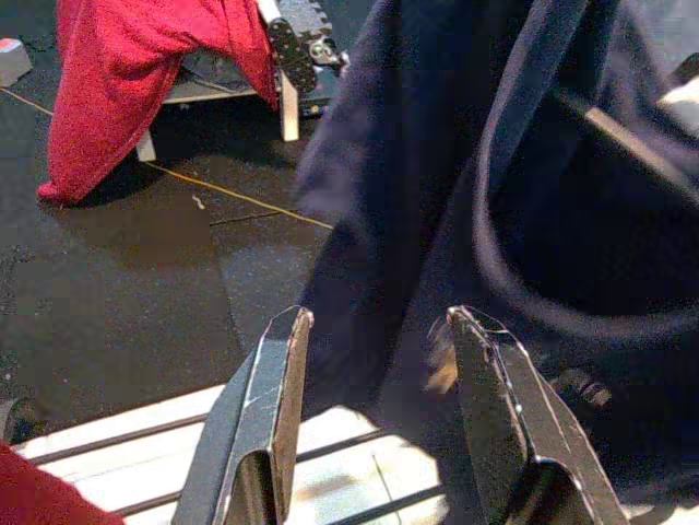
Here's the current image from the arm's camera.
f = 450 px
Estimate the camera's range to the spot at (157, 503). about 0.739 m
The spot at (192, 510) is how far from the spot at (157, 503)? about 0.836 m
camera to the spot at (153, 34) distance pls about 0.982 m
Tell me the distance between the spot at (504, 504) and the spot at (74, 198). about 1.363 m
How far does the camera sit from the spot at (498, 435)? about 0.079 m
